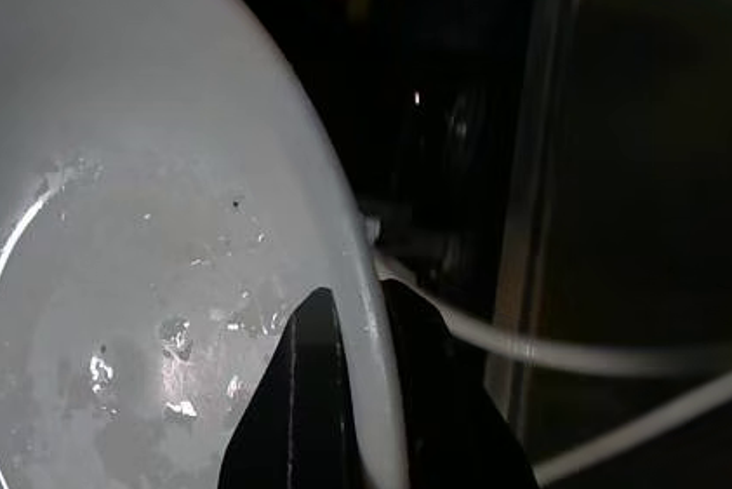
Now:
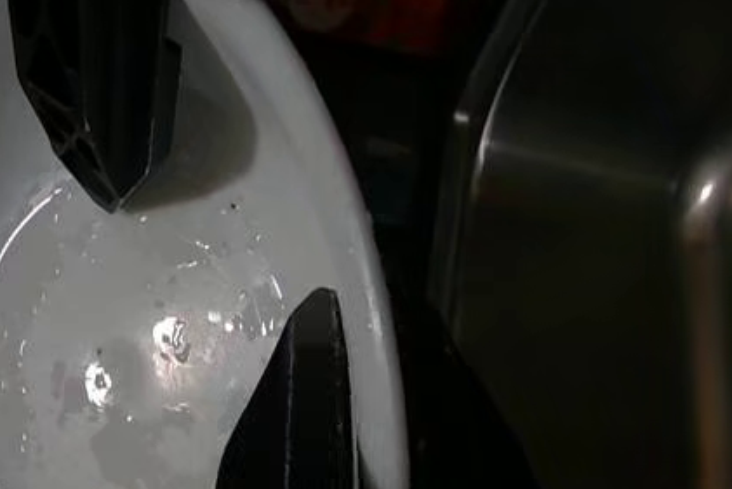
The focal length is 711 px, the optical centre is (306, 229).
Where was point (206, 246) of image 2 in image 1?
moved
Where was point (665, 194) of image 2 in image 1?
out of view
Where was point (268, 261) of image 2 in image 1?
moved
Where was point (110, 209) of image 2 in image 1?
moved
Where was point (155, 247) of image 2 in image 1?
moved
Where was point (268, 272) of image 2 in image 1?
moved
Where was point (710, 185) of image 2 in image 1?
out of view
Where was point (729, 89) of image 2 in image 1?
out of view
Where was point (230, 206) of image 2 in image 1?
moved
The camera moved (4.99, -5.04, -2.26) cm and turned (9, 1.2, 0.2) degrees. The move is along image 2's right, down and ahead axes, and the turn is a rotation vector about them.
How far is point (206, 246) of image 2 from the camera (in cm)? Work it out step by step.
Same point in image 1: it moved, so can't triangulate
Depth ≈ 12.5 cm
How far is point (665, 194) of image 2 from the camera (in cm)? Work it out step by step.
Same point in image 1: out of view, so can't triangulate
Depth ≈ 50.1 cm
